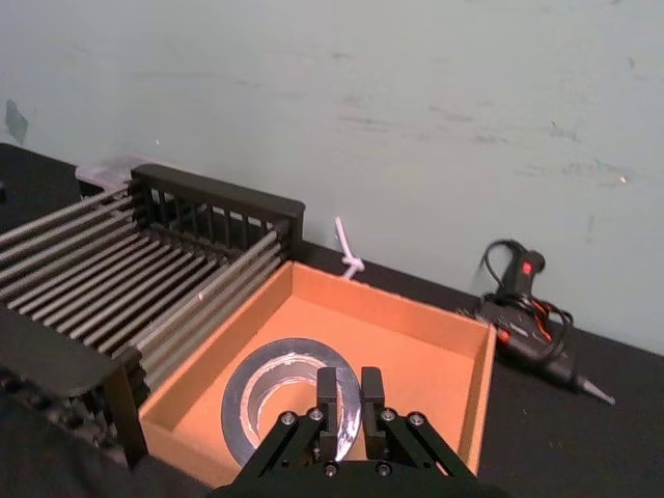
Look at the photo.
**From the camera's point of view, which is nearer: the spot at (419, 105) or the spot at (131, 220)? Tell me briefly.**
The spot at (419, 105), I think.

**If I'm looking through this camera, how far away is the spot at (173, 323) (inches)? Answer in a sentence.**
I'd say 10.7 in.

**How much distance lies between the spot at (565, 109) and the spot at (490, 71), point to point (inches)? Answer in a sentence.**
The distance is about 2.8 in.

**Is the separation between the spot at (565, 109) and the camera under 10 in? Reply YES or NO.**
NO

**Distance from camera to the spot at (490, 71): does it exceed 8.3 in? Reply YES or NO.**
YES

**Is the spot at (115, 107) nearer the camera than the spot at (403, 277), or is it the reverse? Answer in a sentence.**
It looks like the spot at (403, 277) is nearer.

